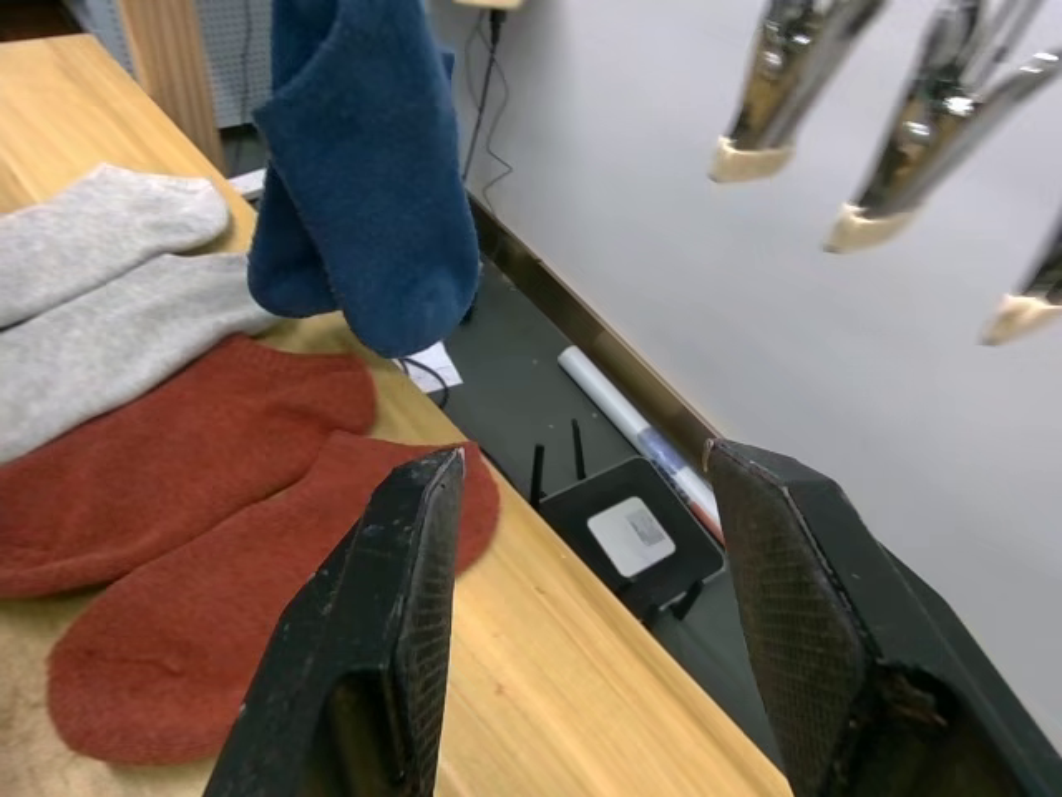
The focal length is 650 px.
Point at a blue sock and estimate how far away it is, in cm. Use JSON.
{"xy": [359, 128], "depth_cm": 20.9}
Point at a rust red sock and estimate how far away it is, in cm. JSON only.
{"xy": [145, 477], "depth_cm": 26.8}
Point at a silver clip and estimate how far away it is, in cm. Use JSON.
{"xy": [798, 70], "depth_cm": 15.3}
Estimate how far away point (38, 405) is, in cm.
27.2
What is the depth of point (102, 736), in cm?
20.1
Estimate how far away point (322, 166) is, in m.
0.21
